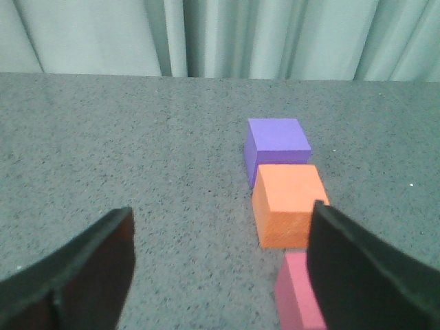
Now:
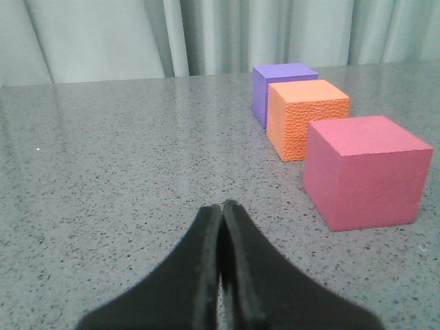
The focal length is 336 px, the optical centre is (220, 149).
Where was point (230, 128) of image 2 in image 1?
[218, 182]
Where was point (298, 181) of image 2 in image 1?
[271, 281]
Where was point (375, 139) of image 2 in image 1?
hidden
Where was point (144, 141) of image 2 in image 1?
[131, 194]
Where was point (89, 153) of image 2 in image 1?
[77, 210]
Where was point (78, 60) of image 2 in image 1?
[70, 51]
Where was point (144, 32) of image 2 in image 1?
[141, 30]
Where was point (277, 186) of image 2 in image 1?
[250, 287]
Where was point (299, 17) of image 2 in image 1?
[310, 24]
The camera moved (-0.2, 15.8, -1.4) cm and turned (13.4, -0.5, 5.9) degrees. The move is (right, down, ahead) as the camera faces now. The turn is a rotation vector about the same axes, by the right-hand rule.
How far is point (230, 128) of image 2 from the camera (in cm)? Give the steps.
Same point in image 1: (218, 182)
Lens distortion: small
Corrected for the turn = (218, 182) rotated by (-13.4, 0.5, -5.9) degrees = (229, 264)
Disparity in y = 264 - 128 = 136 px
Pixels from centre = 264 - 149 = 115 px
Depth = (focal length * move down - pixels from centre * move ahead) / disparity = (336 * 15.8 - 115 * (-1.4)) / 136 = (5308.8 - (-161)) / 136 = 5469.8 / 136 = 40.2 cm
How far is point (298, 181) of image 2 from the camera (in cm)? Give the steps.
Same point in image 1: (271, 281)
Lens distortion: small
Corrected for the turn = (271, 281) rotated by (-13.4, 0.5, -5.9) degrees = (300, 376)
Disparity in y = 376 - 181 = 195 px
Pixels from centre = 376 - 149 = 227 px
Depth = (focal length * move down - pixels from centre * move ahead) / disparity = (336 * 15.8 - 227 * (-1.4)) / 195 = (5308.8 - (-317.8)) / 195 = 5626.6 / 195 = 28.9 cm
